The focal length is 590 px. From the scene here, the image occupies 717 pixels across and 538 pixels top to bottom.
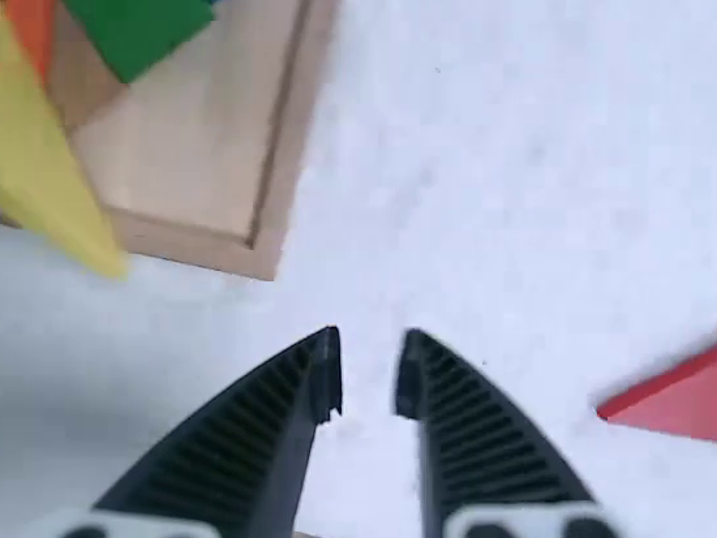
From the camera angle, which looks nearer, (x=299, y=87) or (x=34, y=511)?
(x=299, y=87)

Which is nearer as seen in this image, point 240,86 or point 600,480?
point 240,86

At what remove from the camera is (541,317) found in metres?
0.21

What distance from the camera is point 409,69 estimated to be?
0.628 ft

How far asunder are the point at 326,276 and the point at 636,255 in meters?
0.11

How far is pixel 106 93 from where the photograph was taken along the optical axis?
0.19 metres

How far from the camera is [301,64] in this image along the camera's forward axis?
7.31 inches

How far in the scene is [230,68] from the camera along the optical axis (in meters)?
0.19

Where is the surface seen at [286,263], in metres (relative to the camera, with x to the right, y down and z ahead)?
(-0.026, -0.002, 0.208)

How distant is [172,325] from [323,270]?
5.9 centimetres

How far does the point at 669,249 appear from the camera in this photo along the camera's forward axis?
0.680 ft

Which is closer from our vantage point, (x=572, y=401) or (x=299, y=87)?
(x=299, y=87)

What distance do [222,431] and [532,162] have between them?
145mm

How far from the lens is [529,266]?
209 millimetres

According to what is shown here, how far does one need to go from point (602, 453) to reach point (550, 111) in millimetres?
134

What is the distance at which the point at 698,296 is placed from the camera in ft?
0.70

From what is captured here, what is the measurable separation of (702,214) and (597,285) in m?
0.04

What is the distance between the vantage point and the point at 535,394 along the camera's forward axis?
0.22m

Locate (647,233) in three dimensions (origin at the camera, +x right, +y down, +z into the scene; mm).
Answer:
(102, -12, 206)

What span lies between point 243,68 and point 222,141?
0.080ft

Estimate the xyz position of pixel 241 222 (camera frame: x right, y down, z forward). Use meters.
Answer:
(-0.040, -0.016, 0.204)
